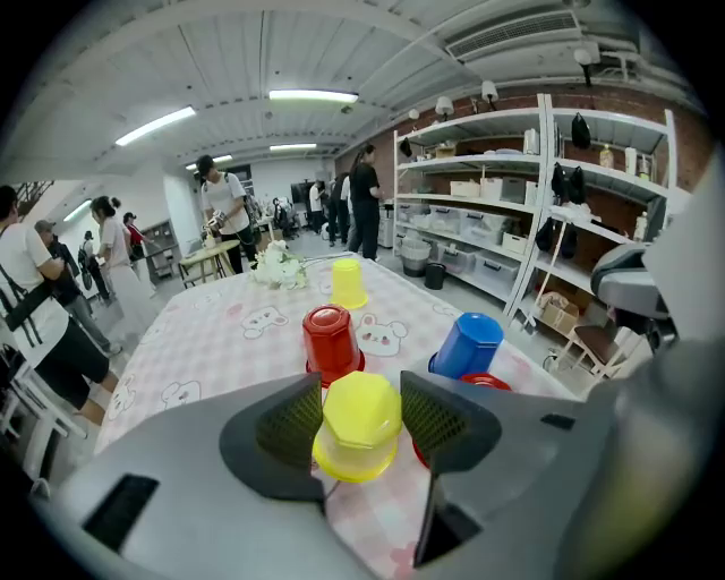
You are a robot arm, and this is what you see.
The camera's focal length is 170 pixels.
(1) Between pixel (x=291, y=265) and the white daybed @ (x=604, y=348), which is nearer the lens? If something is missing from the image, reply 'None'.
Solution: None
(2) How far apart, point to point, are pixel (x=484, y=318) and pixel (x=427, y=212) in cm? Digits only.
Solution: 228.9
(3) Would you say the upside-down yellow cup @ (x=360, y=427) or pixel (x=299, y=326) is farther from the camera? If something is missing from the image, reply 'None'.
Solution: pixel (x=299, y=326)
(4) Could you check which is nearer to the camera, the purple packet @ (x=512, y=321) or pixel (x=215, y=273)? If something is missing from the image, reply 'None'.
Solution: None
